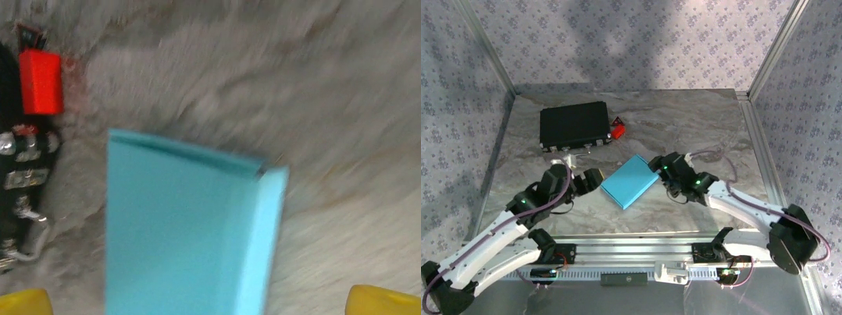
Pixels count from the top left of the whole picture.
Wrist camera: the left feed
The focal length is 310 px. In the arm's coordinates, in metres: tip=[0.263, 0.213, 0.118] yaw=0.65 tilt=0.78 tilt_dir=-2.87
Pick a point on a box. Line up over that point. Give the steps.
Box: pixel (180, 258)
Going straight down, the gripper lands at: (325, 225)
Offset right in the picture ≈ -0.077 m
Offset up in the picture ≈ -0.028 m
Picture right, in the arm's axes = (cos(yaw), sin(yaw)) = (cos(0.65), sin(0.65)) = (0.796, 0.605)
Picture up, in the arm's axes = (-sin(yaw), cos(yaw)) = (-0.605, 0.796)
Move = offset right × picture right + offset up × picture up = -0.077 × (0.796, 0.605) + (-0.028) × (-0.605, 0.796) = (-0.044, -0.069) m
New position = tip + move = (0.263, 0.213) + (-0.044, -0.069) = (0.219, 0.144) m
Distance to move = √((-0.044)² + (-0.069)²) = 0.082 m
Lined up before moving (within 0.02 m)? 0.082 ≥ 0.02, so no
